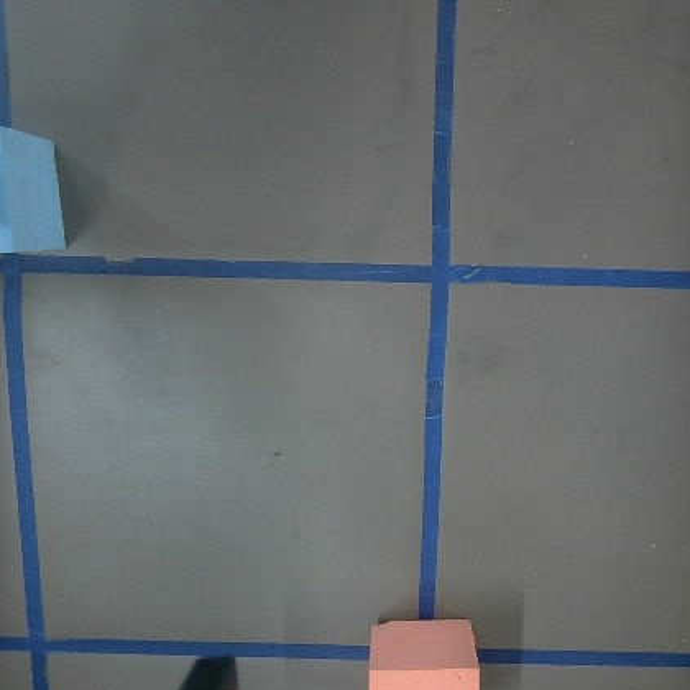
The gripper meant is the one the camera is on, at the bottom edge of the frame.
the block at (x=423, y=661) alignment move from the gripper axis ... 0.007 meters to the left / 0.115 meters down.
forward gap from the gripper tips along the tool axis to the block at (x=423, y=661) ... 0.251 meters.
